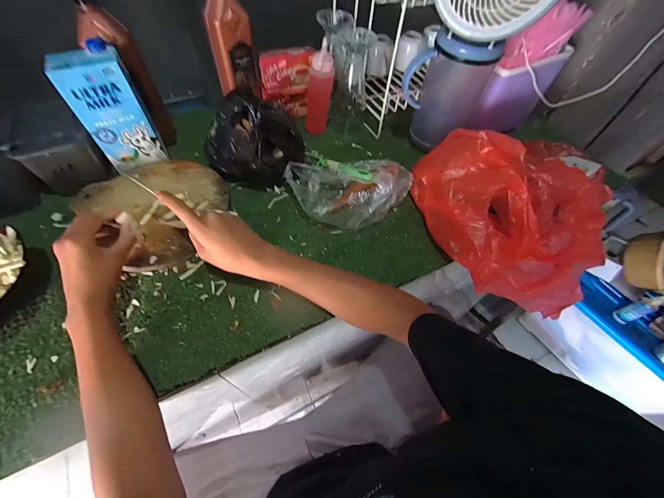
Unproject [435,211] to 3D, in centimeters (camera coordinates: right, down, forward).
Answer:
(18.2, -6.5, 51.7)

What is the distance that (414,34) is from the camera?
29.53 inches

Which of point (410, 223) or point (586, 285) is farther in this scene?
point (586, 285)

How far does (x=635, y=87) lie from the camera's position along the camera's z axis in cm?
93.5

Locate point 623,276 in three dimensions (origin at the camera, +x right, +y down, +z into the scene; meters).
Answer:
(1.127, 0.105, 1.132)

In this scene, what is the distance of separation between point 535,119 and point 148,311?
99.3cm

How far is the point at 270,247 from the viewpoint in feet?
1.39

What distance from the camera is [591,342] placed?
1155 millimetres

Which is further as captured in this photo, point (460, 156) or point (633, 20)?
point (633, 20)

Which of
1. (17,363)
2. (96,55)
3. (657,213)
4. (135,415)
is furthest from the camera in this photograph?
(657,213)

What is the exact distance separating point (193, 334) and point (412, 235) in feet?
1.26

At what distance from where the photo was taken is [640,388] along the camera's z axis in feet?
3.63

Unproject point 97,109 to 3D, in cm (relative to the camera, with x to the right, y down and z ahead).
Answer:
(-38.3, -22.8, 47.8)

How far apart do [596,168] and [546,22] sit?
0.939 ft

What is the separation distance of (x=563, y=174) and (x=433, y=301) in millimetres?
1069

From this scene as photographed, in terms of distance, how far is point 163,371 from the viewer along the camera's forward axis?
380 mm

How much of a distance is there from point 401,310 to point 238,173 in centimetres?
36.9

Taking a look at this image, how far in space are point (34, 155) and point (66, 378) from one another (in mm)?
373

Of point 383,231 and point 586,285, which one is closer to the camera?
point 383,231

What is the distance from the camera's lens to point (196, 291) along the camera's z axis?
450mm

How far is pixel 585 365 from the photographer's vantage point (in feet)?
4.14

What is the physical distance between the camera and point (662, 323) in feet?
3.38

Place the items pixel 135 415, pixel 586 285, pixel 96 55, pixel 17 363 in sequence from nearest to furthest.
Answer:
pixel 135 415
pixel 17 363
pixel 96 55
pixel 586 285
